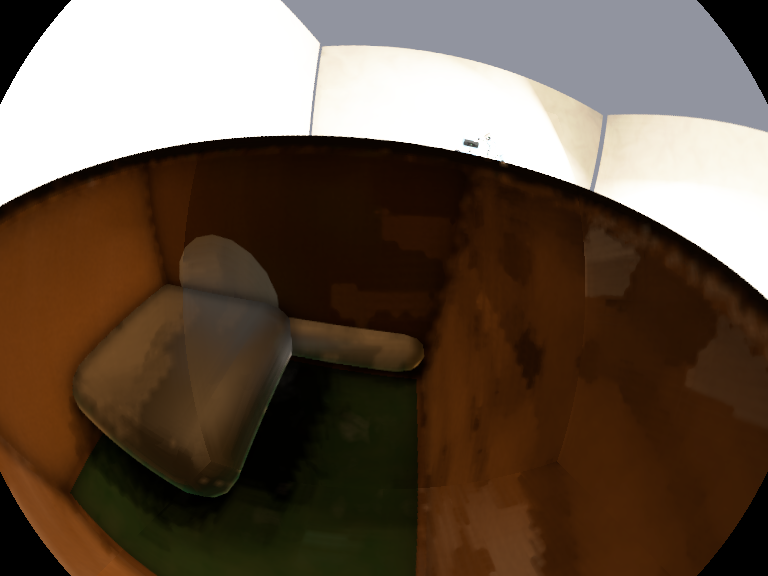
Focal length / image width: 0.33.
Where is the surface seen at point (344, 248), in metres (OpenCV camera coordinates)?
(-0.041, -0.041, 0.265)

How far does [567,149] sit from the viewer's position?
2.783 meters

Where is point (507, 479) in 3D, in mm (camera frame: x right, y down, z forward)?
(58, 91, 88)

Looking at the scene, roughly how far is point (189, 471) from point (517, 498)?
0.730 feet

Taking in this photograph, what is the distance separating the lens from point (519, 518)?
0.066m

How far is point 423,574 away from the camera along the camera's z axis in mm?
122

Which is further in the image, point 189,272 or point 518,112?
point 518,112

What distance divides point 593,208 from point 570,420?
0.238 feet

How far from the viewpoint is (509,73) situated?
236.5 cm

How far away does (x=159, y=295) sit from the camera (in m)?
0.281

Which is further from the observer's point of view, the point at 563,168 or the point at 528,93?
the point at 563,168

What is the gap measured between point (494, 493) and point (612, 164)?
4.489 m

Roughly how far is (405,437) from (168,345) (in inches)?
11.55

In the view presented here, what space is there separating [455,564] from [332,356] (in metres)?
0.270

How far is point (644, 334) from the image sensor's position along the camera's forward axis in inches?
1.64

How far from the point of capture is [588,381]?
61 millimetres

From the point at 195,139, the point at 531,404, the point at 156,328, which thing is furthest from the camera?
the point at 195,139

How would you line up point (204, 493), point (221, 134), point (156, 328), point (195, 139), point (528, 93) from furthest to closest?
1. point (528, 93)
2. point (221, 134)
3. point (195, 139)
4. point (156, 328)
5. point (204, 493)

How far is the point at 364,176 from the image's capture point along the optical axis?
0.744ft

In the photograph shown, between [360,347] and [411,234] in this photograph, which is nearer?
[411,234]

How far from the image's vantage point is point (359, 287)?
28.7 cm

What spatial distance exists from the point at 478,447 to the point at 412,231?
199mm

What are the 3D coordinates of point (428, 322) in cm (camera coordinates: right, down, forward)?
(5.4, 4.2, 30.5)
